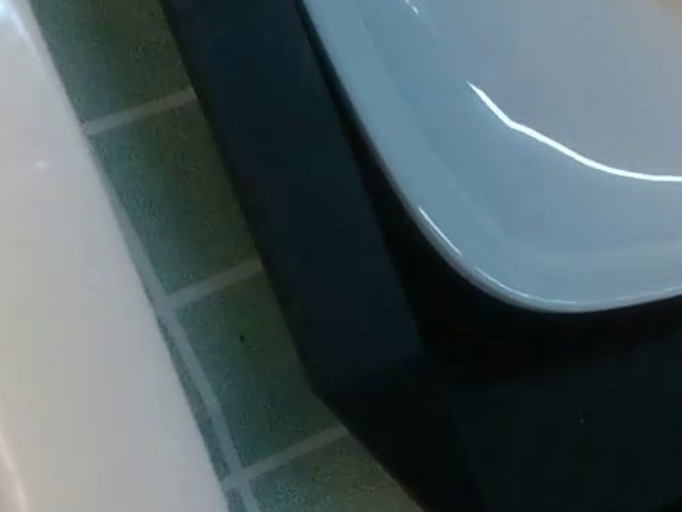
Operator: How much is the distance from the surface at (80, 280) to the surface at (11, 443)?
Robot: 1.6 centimetres
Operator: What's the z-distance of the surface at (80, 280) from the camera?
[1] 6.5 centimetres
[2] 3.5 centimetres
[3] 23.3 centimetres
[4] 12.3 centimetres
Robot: [4]
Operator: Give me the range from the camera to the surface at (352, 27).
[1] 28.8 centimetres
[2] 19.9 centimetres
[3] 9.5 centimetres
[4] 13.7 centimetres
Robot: [1]
